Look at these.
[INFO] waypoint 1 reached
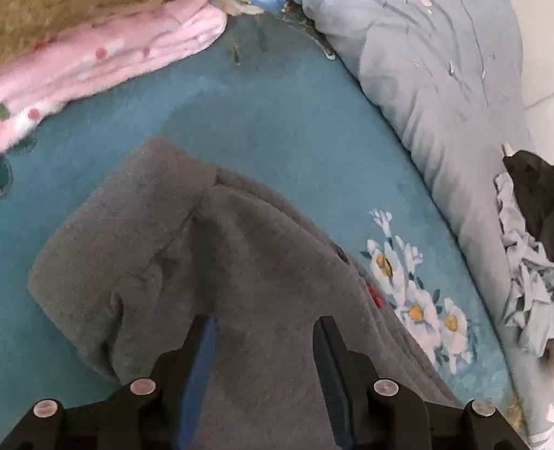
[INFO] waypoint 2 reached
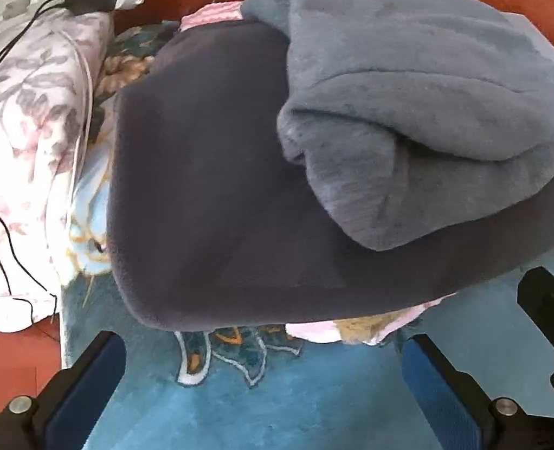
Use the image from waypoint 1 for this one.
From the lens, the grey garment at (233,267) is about 16.9 cm away.
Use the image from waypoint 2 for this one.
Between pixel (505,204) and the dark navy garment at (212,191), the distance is 12.9 cm.
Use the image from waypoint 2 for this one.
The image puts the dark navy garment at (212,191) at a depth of 12.4 cm.
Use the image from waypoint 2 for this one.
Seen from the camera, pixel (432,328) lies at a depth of 25.8 cm.
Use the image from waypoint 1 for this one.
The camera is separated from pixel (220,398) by 16.5 cm.
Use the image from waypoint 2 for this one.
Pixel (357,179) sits 9.7 cm from the camera.
